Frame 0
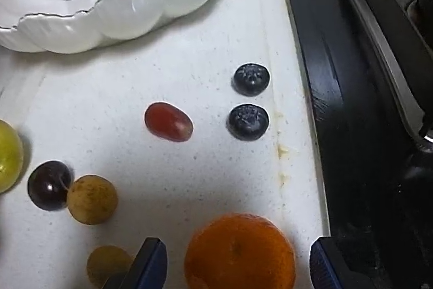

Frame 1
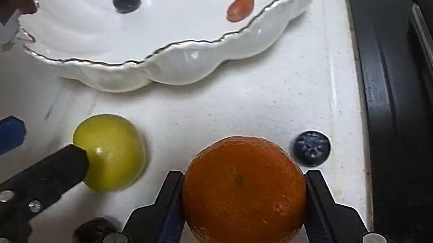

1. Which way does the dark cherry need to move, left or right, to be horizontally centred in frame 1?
Left.
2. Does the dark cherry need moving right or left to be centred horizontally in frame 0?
Right.
